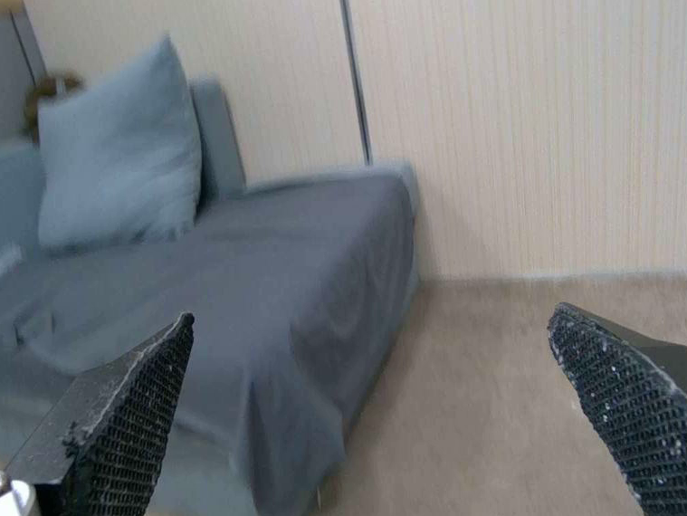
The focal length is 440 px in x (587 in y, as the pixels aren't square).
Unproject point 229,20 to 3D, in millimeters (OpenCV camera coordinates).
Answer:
(-325, -503, 1265)

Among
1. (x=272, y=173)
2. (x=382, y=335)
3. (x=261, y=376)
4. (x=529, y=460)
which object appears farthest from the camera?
(x=272, y=173)

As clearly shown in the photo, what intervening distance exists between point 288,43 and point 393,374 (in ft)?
2.389

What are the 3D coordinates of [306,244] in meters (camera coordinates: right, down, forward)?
(-0.075, -0.017, 0.870)

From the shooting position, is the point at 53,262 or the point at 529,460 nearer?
the point at 529,460

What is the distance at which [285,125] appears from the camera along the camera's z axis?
133.4 cm

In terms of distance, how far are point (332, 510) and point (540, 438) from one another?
0.374 meters

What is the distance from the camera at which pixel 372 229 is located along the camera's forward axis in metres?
0.941

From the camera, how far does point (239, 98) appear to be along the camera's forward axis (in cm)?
135.7

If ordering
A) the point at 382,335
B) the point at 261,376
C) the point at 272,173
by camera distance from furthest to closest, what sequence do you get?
the point at 272,173
the point at 382,335
the point at 261,376

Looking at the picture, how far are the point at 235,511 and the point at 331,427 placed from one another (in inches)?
8.45

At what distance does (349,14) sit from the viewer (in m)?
1.140

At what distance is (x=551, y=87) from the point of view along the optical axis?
1028 mm

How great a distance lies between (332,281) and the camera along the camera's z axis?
770 millimetres

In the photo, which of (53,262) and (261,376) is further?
(53,262)

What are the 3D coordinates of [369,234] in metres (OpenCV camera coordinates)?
(0.052, -0.034, 0.927)

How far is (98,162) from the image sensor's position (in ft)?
4.042

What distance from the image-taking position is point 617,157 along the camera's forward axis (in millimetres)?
1033

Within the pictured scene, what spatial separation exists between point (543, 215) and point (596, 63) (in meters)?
0.295

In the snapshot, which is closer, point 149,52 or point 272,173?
point 149,52

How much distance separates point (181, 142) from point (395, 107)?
0.585 meters

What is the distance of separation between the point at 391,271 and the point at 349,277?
21.5 centimetres

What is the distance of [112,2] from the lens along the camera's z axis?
139.4 cm
